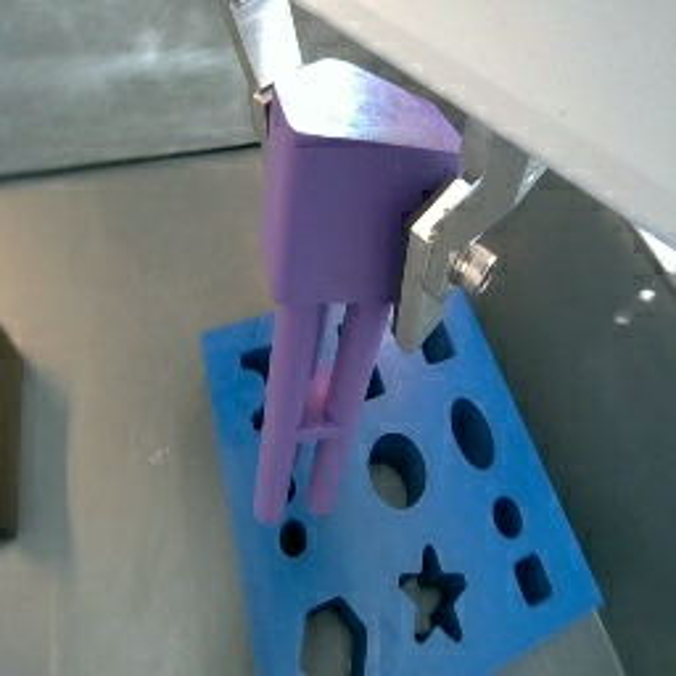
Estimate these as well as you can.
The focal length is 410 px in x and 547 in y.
**Question:** I need the actual distance from the point at (421, 450) to the board seen at (455, 529), not the on-screen one.
A. 47 mm
B. 22 mm
**Answer:** A

**Question:** Compare the depth of the point at (154, 238) and the point at (289, 603); which is closer to the camera?
A. the point at (154, 238)
B. the point at (289, 603)
**Answer:** B

**Question:** What's the camera's distance to the board seen at (455, 529)?
A. 159 mm
B. 286 mm
C. 514 mm
**Answer:** B

**Question:** Please identify which of the point at (241, 579) and the point at (421, 450) is nearest the camera.
A. the point at (241, 579)
B. the point at (421, 450)
**Answer:** A

**Question:** quick q: the point at (645, 471) farther from cam than the point at (143, 365)?
A. No
B. Yes
**Answer:** A

**Question:** Judging from the image, how far is the point at (154, 238) from the point at (289, 603)?
A. 151 mm
B. 300 mm
**Answer:** B

**Question:** How far are the point at (645, 471) and the point at (241, 579) from each other?
A. 203 mm
B. 286 mm
C. 144 mm
**Answer:** B

**Question:** distance from camera to the point at (532, 495)?
A. 141 mm
B. 303 mm
**Answer:** B

